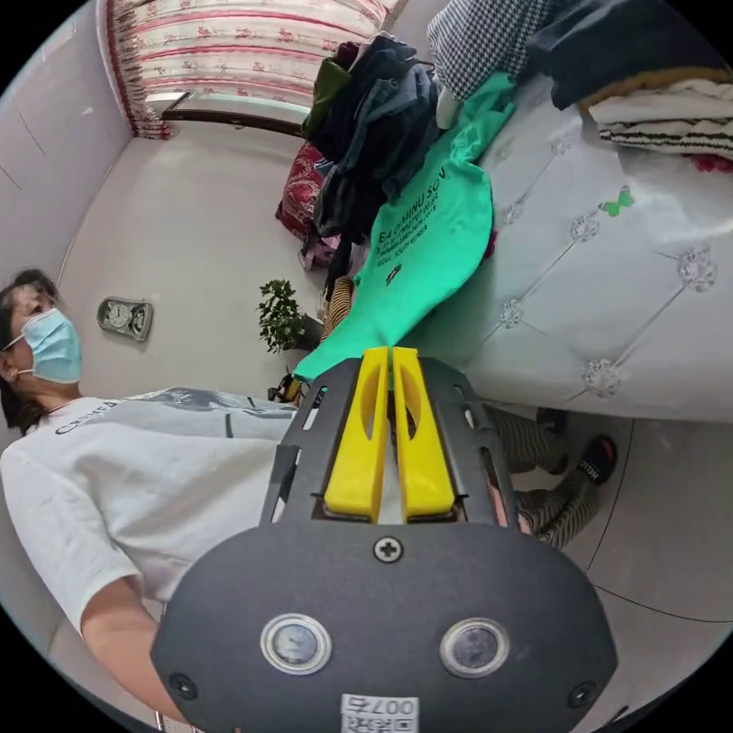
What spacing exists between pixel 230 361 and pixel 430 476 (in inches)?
71.06

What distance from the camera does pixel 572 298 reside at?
0.17m

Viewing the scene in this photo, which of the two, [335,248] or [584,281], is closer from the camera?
[584,281]

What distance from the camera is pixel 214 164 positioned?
150.8 centimetres

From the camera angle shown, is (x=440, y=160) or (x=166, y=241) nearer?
(x=440, y=160)

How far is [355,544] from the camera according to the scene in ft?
0.15

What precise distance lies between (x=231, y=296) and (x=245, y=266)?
0.785 feet

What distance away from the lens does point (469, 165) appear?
0.32m

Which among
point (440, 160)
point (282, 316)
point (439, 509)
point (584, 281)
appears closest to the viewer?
point (439, 509)

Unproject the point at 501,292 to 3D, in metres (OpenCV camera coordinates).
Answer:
(0.152, -0.082, 0.253)

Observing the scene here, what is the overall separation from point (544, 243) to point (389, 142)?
1.835 ft

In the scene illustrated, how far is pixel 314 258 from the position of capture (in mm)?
1581

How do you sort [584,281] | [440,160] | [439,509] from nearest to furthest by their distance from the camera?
[439,509], [584,281], [440,160]

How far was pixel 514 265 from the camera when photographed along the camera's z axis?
239 mm

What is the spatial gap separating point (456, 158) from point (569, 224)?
12.70 inches

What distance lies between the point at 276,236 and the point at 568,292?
1963 millimetres

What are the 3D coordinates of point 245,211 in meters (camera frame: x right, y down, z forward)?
(-0.945, -1.176, 1.619)

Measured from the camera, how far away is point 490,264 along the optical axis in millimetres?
277

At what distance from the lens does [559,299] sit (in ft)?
0.60

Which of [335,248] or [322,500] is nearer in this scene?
[322,500]

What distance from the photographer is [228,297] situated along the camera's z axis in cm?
159.7

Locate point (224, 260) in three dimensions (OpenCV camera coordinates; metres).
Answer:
(-1.038, -0.755, 1.585)

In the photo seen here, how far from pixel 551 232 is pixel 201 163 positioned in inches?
101.95
